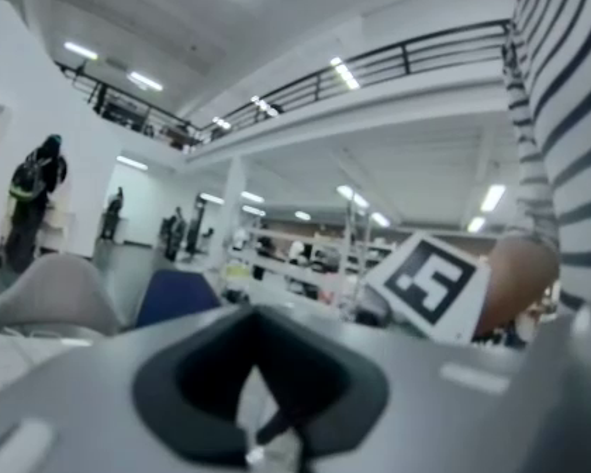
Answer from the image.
At what distance from the camera does point (x=65, y=93) appear?
A. 150 centimetres
B. 283 centimetres
C. 1012 centimetres
D. 535 centimetres
Answer: A.
Who's closer to the camera, point (x=79, y=214) or point (x=141, y=311)?
A. point (x=141, y=311)
B. point (x=79, y=214)
Answer: A.
Does point (x=221, y=58) or point (x=196, y=251) sit farther from the camera?
A. point (x=196, y=251)
B. point (x=221, y=58)
Answer: A.
depth from camera for point (x=151, y=317)
A. 34 centimetres
B. 66 centimetres
Answer: B.
How far from the camera would you say point (x=439, y=154) is?
A. 265 centimetres
B. 543 centimetres
Answer: A.
